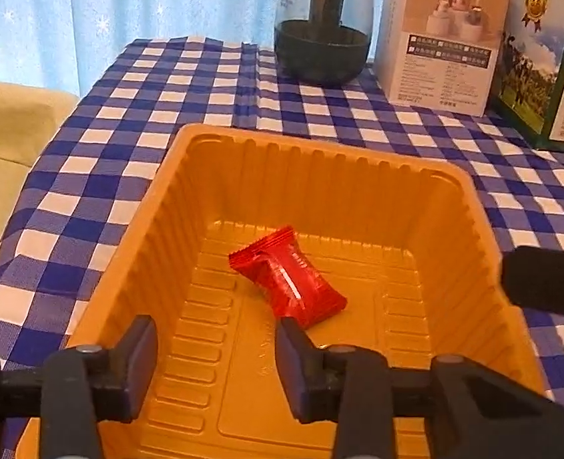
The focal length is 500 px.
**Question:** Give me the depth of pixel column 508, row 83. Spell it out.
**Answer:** fifty-nine centimetres

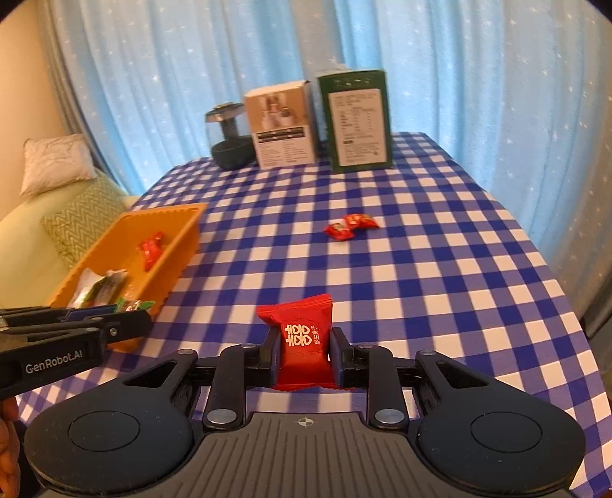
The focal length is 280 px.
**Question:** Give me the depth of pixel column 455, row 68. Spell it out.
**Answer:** fifty-eight centimetres

